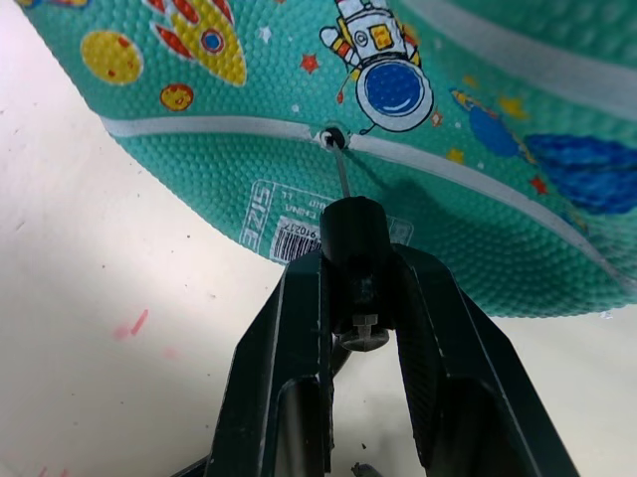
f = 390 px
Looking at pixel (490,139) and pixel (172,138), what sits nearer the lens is pixel (490,139).
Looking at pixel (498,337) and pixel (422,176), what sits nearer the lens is pixel (498,337).
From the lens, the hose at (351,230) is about 3.6 inches away.
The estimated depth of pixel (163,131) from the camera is 4.3 inches.
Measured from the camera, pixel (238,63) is 4.0 inches away.
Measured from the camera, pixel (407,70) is 3.8 inches away.
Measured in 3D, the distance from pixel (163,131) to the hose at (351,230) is 2.4 inches.
